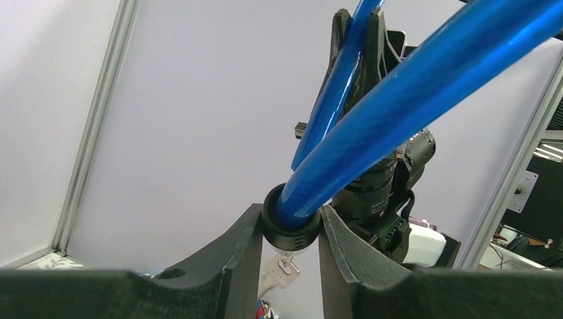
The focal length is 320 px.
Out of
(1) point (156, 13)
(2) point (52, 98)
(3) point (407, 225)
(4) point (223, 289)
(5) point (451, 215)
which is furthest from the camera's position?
(1) point (156, 13)

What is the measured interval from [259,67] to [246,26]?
4.17 inches

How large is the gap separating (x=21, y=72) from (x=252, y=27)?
1.629ft

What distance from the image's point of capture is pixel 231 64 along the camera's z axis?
2.757 ft

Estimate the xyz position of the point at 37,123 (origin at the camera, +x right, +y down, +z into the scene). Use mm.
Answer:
(-537, -78, 734)

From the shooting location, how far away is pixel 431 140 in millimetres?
336

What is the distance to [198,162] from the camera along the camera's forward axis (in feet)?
2.855

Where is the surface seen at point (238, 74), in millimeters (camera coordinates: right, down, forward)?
(-109, -216, 840)

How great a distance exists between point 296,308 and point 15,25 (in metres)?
0.876

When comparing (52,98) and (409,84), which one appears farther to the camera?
(52,98)

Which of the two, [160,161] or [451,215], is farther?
[160,161]

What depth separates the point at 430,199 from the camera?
0.802 metres

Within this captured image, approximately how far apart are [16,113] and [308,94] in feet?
2.061

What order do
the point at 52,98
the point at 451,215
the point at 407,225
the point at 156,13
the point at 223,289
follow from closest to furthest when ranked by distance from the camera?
the point at 223,289, the point at 407,225, the point at 52,98, the point at 451,215, the point at 156,13

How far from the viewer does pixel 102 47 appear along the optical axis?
839mm

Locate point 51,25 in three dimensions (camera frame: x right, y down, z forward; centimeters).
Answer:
(-47.1, -27.5, 68.6)

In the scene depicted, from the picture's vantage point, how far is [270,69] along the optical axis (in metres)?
0.828

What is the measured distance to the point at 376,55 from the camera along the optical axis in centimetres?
17.3

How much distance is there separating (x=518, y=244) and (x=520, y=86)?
469 mm

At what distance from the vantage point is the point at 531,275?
33mm

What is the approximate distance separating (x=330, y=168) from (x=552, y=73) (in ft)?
3.104

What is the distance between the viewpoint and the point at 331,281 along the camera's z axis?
0.081 meters

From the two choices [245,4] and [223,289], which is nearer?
[223,289]
